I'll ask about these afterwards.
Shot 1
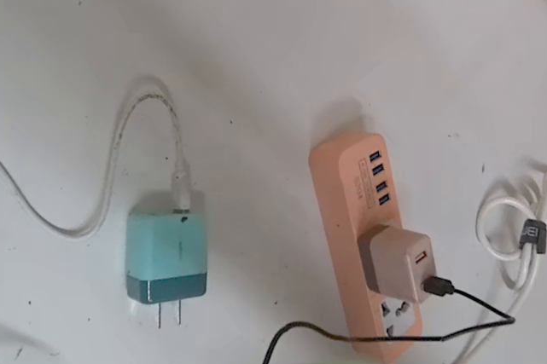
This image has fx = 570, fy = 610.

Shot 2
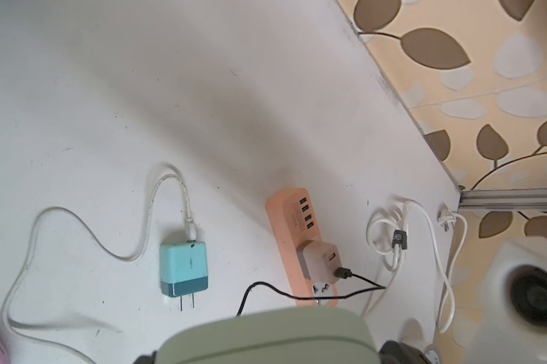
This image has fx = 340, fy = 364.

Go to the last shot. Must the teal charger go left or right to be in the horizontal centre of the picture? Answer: right
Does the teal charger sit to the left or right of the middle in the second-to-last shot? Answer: left
